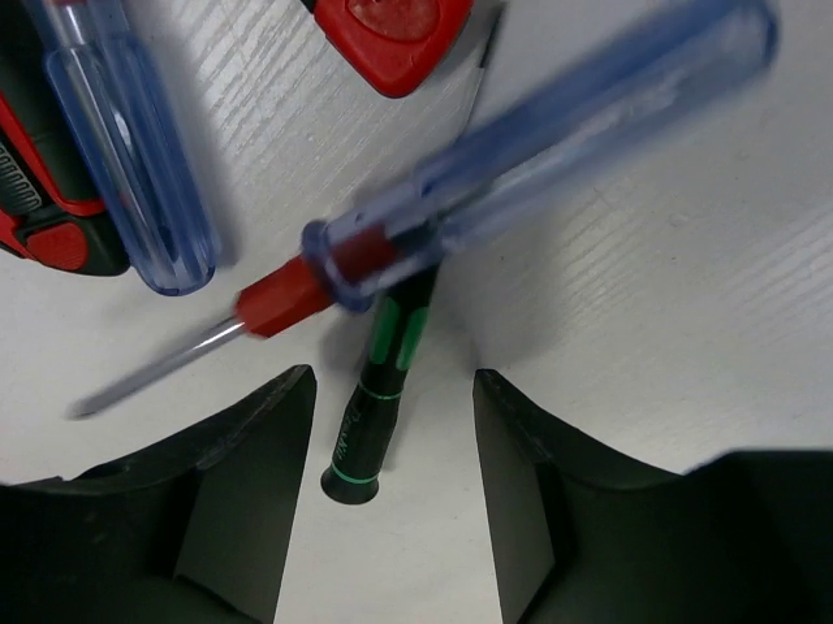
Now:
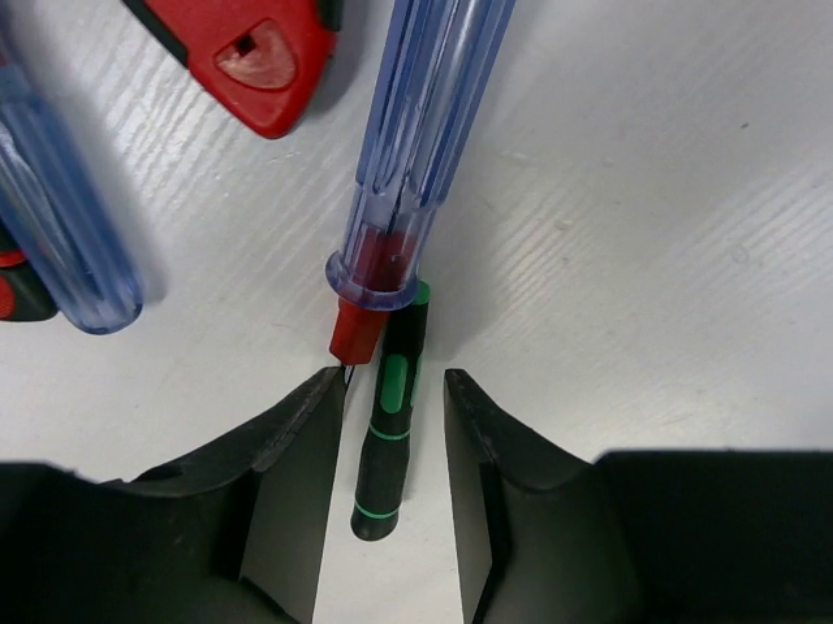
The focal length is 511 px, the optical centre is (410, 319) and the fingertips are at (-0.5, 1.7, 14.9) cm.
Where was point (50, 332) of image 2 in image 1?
[119, 288]
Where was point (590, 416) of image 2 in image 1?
[668, 430]
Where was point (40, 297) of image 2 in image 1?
[114, 251]
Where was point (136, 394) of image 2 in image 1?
[194, 361]
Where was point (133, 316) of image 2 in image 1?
[205, 279]
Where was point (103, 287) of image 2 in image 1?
[179, 247]
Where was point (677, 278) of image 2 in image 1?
[794, 290]
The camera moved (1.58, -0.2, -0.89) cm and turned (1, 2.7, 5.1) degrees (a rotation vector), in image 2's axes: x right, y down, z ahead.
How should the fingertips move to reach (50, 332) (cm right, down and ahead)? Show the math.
In image 1: (119, 288)
Lens distortion: small
Corrected for the turn = (119, 288) rotated by (-1, -2.7, -5.1) degrees = (85, 324)
Disparity in x = 85 - 50 = 35 px
Pixels from centre = 85 - 410 = -325 px
Depth = (focal length * move right - pixels from centre * move ahead) / disparity = (511 * 1.58 - (-325) * (-0.89)) / 35 = (807.38 - 289.25) / 35 = 518.13 / 35 = 14.8 cm
Right of the camera: about -10.6 cm
Down from the camera: about 0.4 cm
Offset = (right, down, depth) - fingertips = (-10.6, 0.4, 14.8) - (-0.5, 1.7, 14.9) = (-10.1, -1.3, -0.1) cm
Between the fingers? no
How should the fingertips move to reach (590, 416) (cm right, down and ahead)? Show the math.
In image 1: (668, 430)
Lens distortion: small
Corrected for the turn = (668, 430) rotated by (-1, -2.7, -5.1) degrees = (648, 415)
Disparity in x = 648 - 590 = 58 px
Pixels from centre = 648 - 410 = 238 px
Depth = (focal length * move right - pixels from centre * move ahead) / disparity = (511 * 1.58 - 238 * (-0.89)) / 58 = (807.38 - (-211.82)) / 58 = 1019.2 / 58 = 17.6 cm
Right of the camera = (x - centre x) * depth / focal length = (590 - 410) * 17.6 / 511 = 6.2 cm
Down from the camera = (y - centre y) * depth / focal length = (416 - 319) * 17.6 / 511 = 3.3 cm
Offset = (right, down, depth) - fingertips = (6.2, 3.3, 17.6) - (-0.5, 1.7, 14.9) = (6.7, 1.6, 2.7) cm
Between the fingers? no
